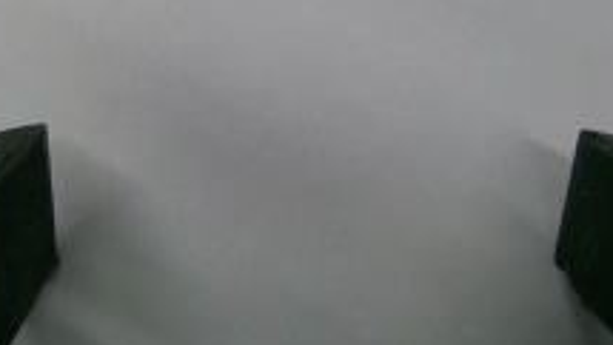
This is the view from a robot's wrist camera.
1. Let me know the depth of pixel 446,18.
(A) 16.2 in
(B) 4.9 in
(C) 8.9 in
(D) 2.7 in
B
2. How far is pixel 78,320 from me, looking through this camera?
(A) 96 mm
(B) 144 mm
A
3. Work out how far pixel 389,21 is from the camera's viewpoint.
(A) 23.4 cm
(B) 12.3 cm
B
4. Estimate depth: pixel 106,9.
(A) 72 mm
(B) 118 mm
B
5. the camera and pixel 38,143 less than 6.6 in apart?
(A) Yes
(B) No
A
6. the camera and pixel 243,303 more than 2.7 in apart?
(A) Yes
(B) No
A
